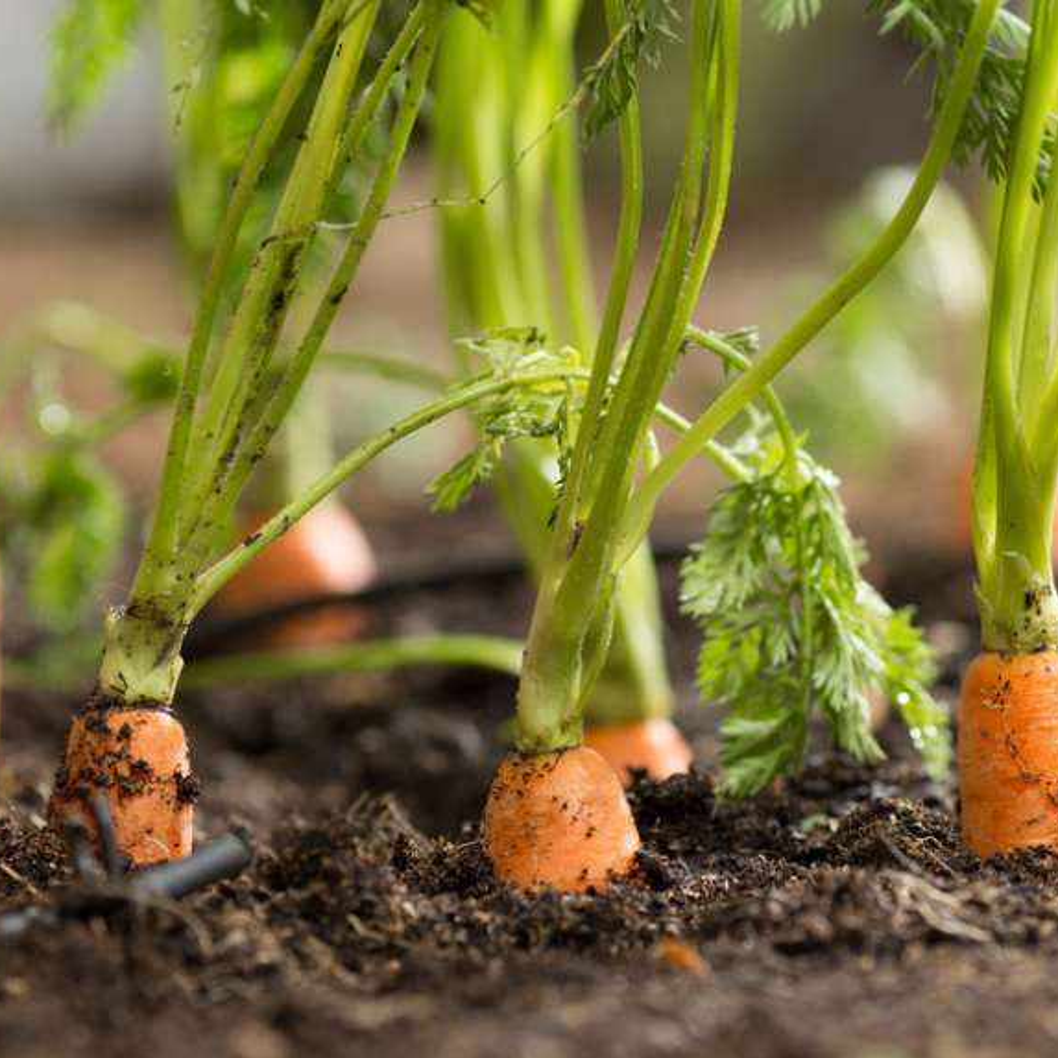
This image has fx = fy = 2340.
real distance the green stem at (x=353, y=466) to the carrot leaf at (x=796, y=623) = 87 mm.
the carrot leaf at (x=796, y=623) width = 38 mm.
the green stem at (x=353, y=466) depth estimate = 388 mm.
